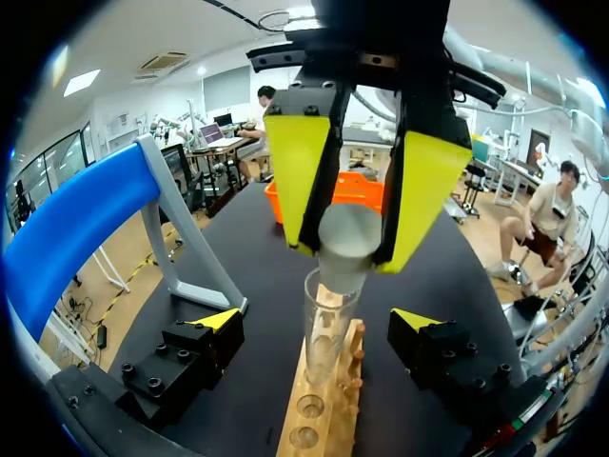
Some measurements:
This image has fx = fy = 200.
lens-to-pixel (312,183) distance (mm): 84
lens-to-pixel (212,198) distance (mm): 2118
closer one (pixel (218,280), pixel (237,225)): pixel (218,280)
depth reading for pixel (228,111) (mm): 4585
